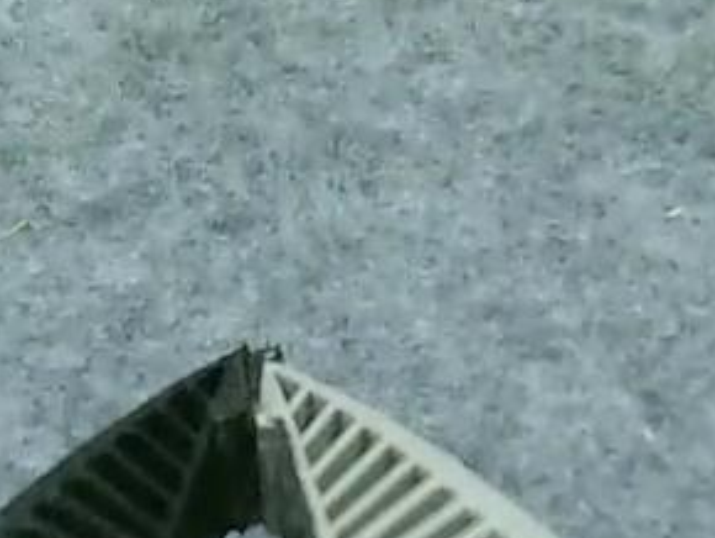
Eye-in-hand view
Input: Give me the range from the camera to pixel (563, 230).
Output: ~135 mm.
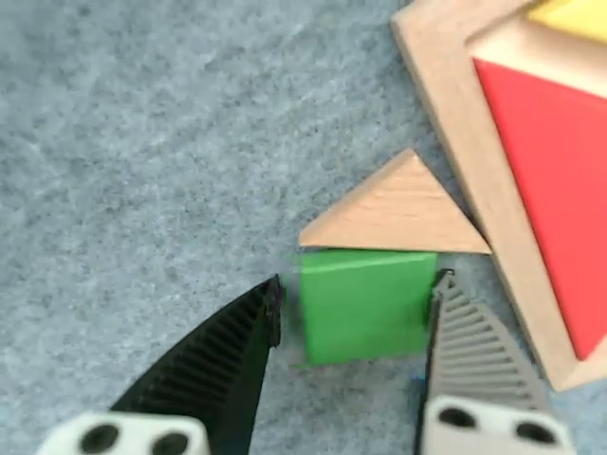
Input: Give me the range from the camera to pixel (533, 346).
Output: ~124 mm.
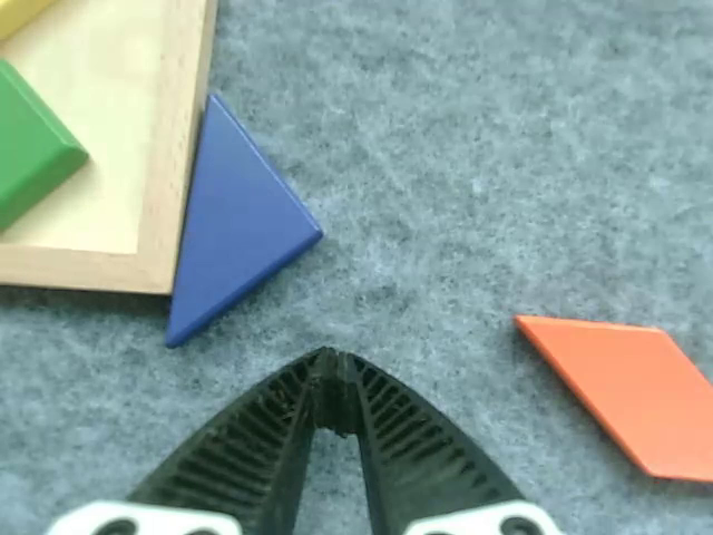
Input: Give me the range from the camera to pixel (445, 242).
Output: ~136 mm.
